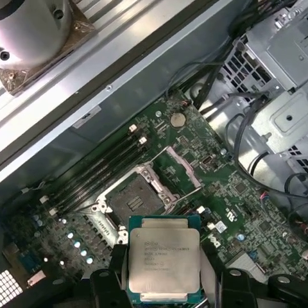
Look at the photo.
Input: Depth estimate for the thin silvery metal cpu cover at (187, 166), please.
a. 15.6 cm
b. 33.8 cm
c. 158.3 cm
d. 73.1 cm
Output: b
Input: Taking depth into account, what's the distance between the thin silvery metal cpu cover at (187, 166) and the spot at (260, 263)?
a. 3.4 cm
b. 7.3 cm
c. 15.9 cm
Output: c
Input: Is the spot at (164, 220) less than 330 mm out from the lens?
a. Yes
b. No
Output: a
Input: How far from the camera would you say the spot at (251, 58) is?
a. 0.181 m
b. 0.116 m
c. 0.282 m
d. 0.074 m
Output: c
